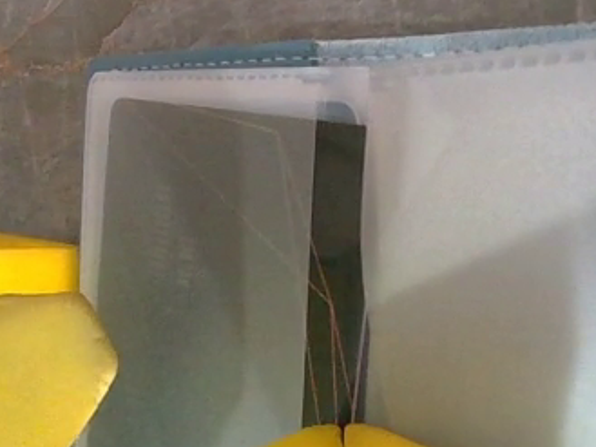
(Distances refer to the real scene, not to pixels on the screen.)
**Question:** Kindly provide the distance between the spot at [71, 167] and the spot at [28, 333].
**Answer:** 6.8 cm

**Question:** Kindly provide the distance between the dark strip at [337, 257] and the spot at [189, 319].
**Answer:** 3.5 cm

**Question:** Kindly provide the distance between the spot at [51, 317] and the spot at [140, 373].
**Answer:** 3.4 cm

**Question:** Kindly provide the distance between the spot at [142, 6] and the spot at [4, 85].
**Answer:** 5.9 cm

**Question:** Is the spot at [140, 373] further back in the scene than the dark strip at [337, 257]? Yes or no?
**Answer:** yes

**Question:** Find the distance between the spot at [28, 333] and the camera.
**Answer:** 9.7 cm

